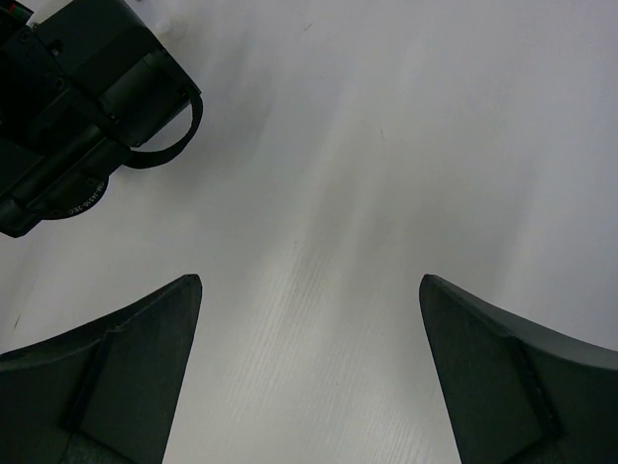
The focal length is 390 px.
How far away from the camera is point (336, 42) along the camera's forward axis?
0.33 metres

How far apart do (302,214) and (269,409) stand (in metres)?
0.15

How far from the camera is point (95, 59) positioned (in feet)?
0.62

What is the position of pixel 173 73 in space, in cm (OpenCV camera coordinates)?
(-7.2, -8.5, 20.8)

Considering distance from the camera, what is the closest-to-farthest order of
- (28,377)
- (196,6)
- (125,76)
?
1. (28,377)
2. (125,76)
3. (196,6)

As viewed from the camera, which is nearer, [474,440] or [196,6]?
[474,440]

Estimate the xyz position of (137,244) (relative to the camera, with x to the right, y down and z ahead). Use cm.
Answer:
(-15.7, 1.1, 35.4)

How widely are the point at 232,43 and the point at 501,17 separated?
0.742ft

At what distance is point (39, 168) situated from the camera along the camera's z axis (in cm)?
19.6

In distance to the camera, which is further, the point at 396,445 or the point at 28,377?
the point at 396,445

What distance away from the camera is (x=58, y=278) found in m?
0.38

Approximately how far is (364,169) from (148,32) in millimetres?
172

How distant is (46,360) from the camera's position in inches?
2.82

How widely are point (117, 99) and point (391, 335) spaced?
0.743 ft

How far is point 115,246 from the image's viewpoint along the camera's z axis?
361 millimetres

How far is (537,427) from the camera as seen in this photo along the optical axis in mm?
72

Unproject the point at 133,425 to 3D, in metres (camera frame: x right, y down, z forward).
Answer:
(-0.044, 0.048, 0.096)

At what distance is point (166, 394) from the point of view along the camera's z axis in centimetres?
11.7

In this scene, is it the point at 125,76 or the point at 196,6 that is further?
the point at 196,6

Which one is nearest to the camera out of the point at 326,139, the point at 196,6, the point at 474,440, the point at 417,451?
the point at 474,440

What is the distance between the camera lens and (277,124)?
0.33m

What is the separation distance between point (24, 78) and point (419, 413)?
0.30m

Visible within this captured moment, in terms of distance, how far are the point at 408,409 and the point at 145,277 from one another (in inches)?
9.63
